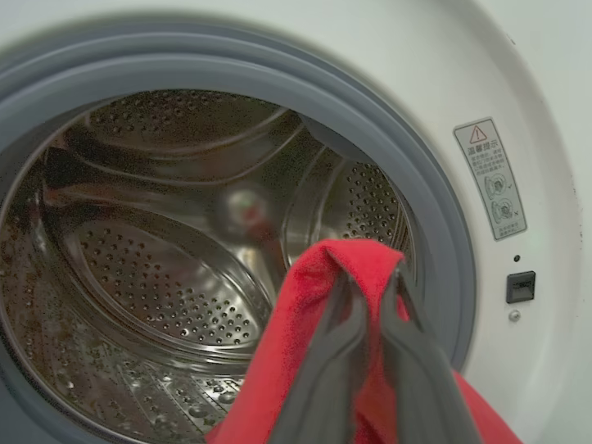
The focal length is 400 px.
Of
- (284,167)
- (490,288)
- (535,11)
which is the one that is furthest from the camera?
(284,167)

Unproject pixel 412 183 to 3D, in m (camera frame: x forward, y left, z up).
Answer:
(0.217, -0.064, 0.021)

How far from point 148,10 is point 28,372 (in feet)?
0.810

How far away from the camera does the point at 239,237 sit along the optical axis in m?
0.546

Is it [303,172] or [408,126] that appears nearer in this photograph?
[408,126]

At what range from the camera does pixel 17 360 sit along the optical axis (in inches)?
11.50

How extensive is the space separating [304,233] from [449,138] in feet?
1.110

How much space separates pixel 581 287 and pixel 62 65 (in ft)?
1.011

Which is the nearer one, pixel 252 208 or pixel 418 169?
pixel 418 169

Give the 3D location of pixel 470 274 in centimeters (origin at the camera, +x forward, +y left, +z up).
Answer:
(23.9, -10.8, -3.4)

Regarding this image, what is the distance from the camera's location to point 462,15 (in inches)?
7.22

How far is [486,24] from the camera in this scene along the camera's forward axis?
7.16 inches

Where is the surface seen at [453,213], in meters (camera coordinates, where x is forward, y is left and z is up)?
(0.225, -0.092, 0.004)

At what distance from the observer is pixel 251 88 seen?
0.642 feet

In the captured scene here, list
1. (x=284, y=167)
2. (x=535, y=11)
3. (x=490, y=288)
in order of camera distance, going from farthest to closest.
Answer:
(x=284, y=167)
(x=490, y=288)
(x=535, y=11)

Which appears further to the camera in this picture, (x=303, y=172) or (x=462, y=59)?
(x=303, y=172)

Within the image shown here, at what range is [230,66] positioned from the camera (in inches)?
7.48

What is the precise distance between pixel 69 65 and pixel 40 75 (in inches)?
0.48

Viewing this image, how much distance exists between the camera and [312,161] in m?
0.505

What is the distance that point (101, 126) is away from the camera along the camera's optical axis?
18.12 inches

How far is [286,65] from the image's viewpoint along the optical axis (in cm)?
19.3

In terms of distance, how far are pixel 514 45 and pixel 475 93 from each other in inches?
1.24

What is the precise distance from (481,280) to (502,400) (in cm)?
10.2
